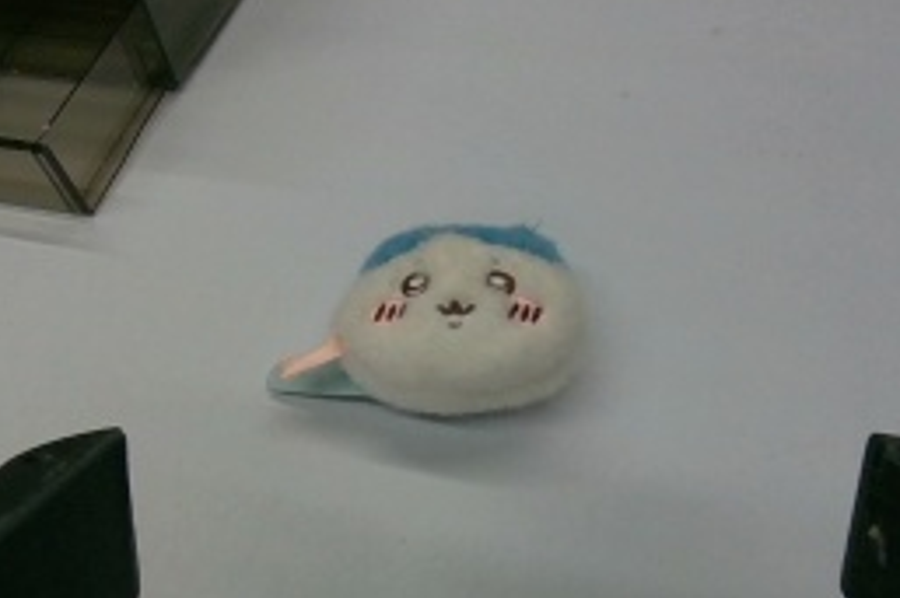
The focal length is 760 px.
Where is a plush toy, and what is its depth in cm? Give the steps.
Pixel: (464, 340)
Edge pixels: (334, 321), (586, 321)
Apparent span = 586 - 334 = 252 px
Real span ~ 6.2 cm
Distance from the camera = focal length * real span / apparent span = 760 * 6.2 / 252 = 18.7 cm
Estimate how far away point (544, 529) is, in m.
0.186
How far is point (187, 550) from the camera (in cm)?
19.1
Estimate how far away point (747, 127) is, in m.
0.255
